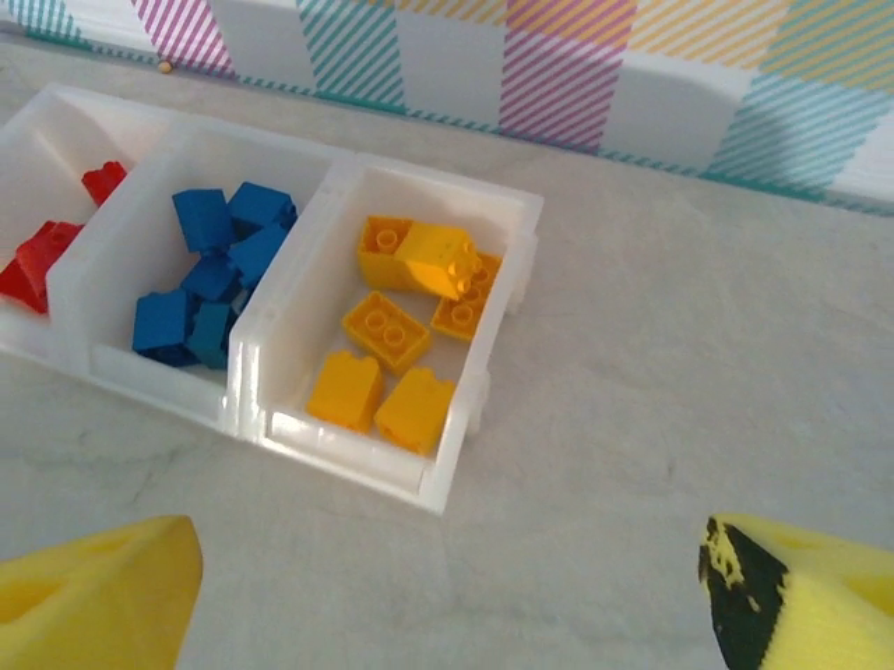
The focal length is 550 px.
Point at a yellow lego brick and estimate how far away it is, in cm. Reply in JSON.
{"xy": [349, 390], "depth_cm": 31.3}
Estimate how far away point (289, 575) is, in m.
0.30
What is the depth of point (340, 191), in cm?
32.7
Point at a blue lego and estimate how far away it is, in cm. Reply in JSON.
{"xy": [162, 321], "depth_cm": 34.2}
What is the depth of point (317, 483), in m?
0.32
